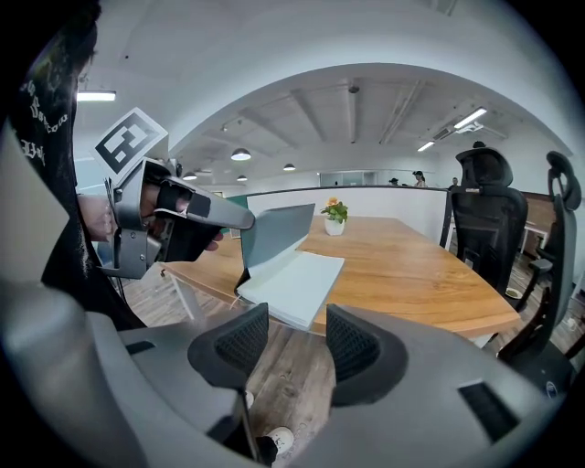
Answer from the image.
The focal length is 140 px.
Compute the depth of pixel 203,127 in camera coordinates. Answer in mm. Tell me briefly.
Close to 1612 millimetres.

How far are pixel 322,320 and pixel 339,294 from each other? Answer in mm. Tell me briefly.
Around 67 millimetres, point to point.

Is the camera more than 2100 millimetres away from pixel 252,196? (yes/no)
no

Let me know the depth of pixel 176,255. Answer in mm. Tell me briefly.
144 millimetres from the camera.

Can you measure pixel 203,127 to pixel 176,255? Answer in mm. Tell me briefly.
roughly 2616 millimetres

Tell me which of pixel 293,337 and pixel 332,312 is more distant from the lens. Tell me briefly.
Pixel 293,337 is farther.

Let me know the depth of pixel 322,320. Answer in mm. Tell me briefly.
Its depth is about 176 millimetres.

